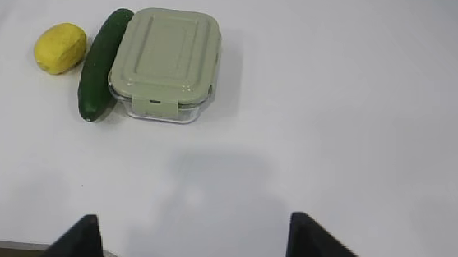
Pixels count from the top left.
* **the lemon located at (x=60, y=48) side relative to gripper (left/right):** Left.
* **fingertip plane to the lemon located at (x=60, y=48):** 0.368 m.
